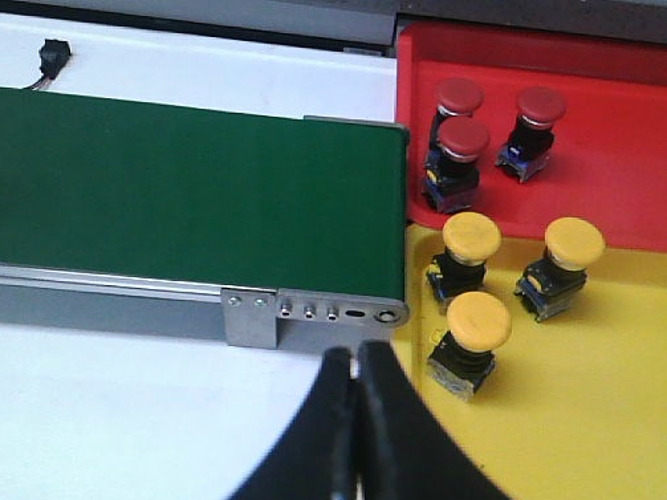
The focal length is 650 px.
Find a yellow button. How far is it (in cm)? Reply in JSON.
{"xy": [478, 316], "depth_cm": 38.3}
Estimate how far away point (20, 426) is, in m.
0.396
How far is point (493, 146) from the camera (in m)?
0.579
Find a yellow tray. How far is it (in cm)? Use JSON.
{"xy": [625, 418], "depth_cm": 42.8}
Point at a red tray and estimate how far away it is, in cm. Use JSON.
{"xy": [663, 154], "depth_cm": 59.0}
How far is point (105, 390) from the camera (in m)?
0.414
